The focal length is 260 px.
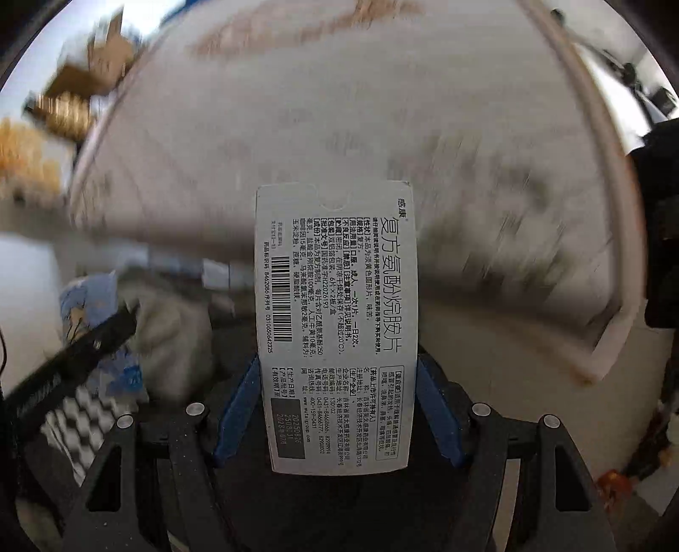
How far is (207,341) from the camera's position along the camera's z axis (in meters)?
0.585

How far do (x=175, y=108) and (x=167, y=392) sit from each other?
652 mm

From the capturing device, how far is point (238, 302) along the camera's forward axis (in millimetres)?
1004

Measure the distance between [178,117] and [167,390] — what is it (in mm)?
639

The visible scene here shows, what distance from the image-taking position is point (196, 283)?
89.3 cm

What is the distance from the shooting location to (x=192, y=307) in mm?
543

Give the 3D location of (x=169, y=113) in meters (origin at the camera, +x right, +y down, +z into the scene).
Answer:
(-0.220, -0.231, 0.233)

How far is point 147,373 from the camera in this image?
52.3 centimetres

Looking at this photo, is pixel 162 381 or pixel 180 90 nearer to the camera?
pixel 180 90

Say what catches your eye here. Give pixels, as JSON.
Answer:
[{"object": "grey medicine box", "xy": [337, 323]}]

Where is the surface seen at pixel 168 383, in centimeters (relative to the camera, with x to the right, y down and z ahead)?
(-44.2, 24.8, 55.0)

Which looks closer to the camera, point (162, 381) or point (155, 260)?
point (162, 381)

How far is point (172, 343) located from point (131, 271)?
0.295 metres

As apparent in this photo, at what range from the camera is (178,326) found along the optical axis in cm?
52.6

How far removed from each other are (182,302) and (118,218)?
31.8 centimetres

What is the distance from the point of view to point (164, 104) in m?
0.238

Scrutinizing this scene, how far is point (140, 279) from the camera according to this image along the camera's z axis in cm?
58.0
